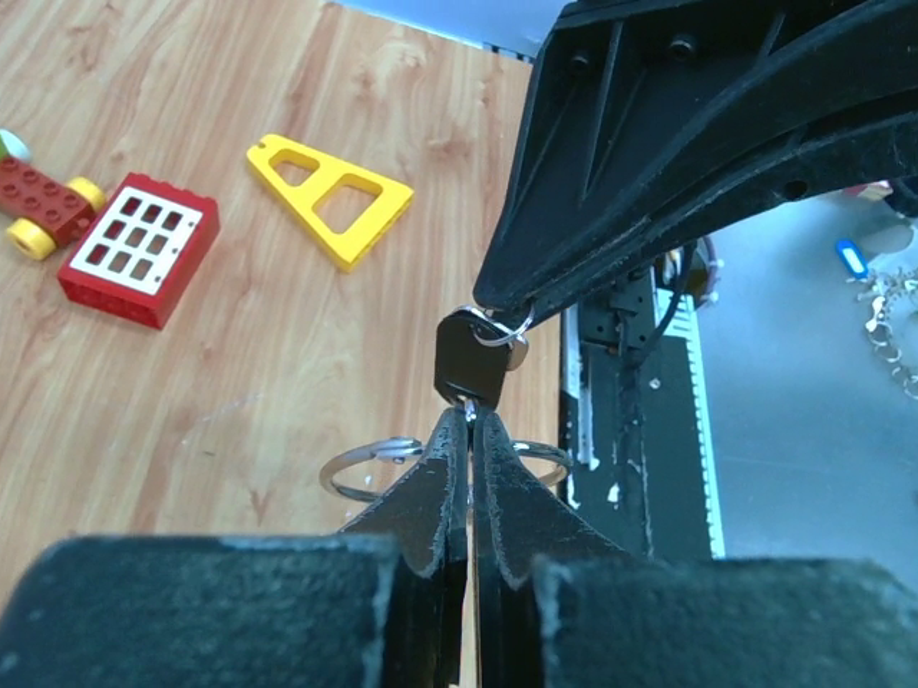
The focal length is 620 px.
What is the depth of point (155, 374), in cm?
41.0
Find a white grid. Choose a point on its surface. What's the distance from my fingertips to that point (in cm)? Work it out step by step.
Where the fingertips would meet: at (471, 422), depth ≈ 14.9 cm
White grid: at (129, 250), depth ≈ 40.8 cm
Ahead = object depth - fingertip depth = 40.8 - 14.9 = 25.9 cm
Right of the fingertips ≈ -22.9 cm
Down from the fingertips ≈ -8.3 cm
Straight-line distance = √(ahead² + right² + down²) = √(25.9² + (-22.9)² + (-8.3)²) = 35.6 cm
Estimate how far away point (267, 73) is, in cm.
55.6
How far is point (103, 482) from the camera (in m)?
0.373
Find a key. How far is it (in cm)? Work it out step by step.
Position in the image: (472, 364)
Edge pixels: (435, 354), (509, 362)
Apparent size = √((509 - 435)² + (362 - 354)²) = 74 px
Real size ≈ 2.2 cm
Distance from the camera = focal length × real size / apparent size = 620 × 2.2 / 74 = 18.4 cm
